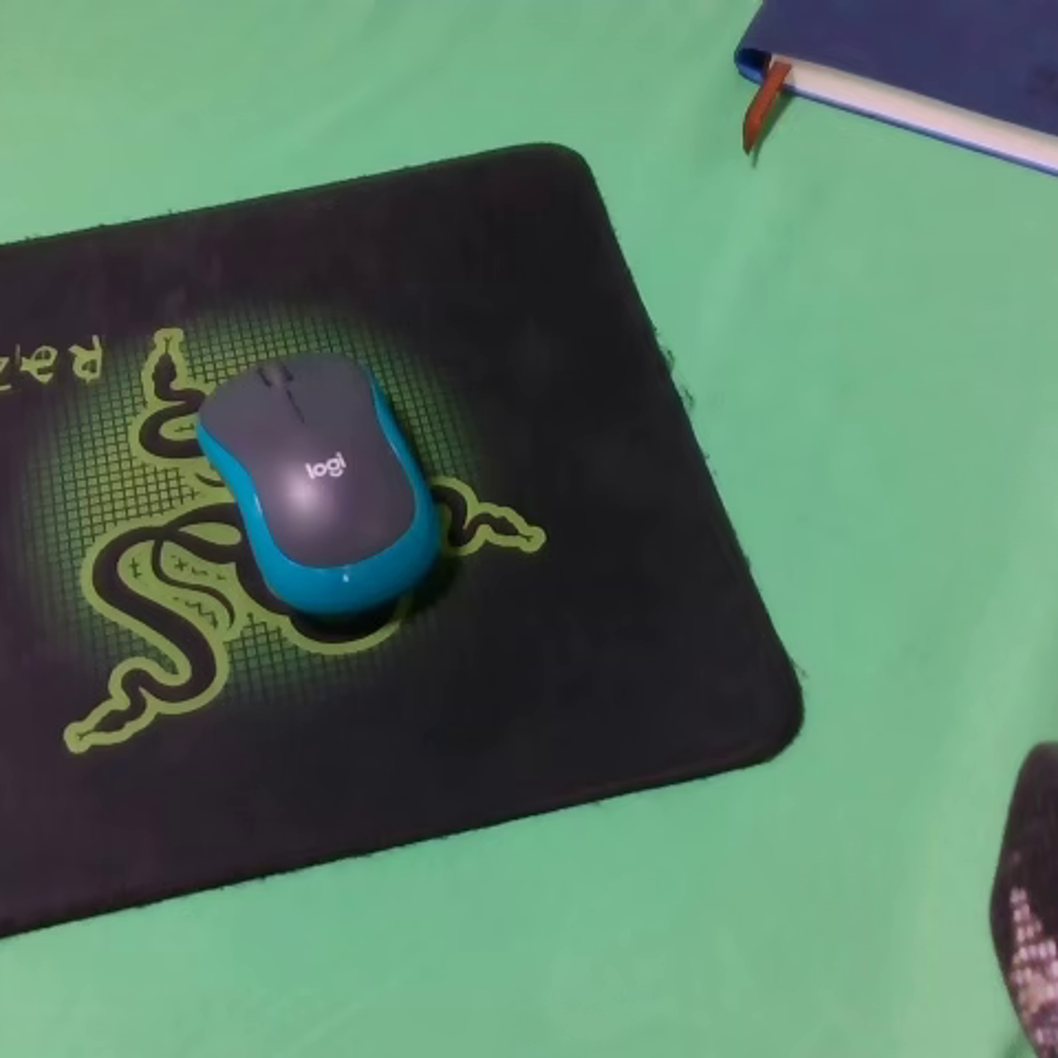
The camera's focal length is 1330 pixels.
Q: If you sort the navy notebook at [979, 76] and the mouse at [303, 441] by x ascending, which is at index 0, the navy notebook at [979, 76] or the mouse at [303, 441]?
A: the mouse
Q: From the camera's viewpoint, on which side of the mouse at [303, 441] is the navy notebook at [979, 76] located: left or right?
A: right
